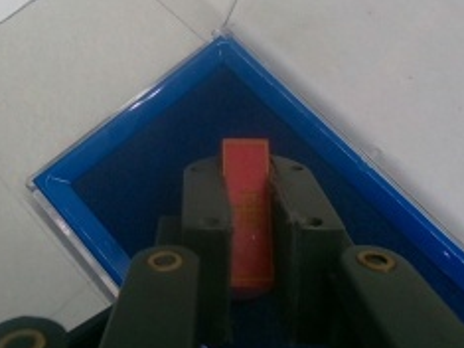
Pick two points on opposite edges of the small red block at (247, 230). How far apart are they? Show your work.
Real size ≈ 3.8 cm
Edges: (246, 138), (249, 295)
Size in the image = √((249 - 246)² + (295 - 138)²) = 157 px
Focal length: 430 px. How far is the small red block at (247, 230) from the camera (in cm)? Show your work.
Distance from the camera = focal length · real size / size in the image = 430 · 3.8 / 157 = 10.4 cm
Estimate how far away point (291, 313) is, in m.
0.078
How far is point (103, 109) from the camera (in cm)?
15.9
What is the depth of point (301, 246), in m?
0.076
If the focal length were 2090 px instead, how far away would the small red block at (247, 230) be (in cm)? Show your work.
Distance from the camera = focal length · real size / size in the image = 2090 · 3.8 / 157 = 50.6 cm
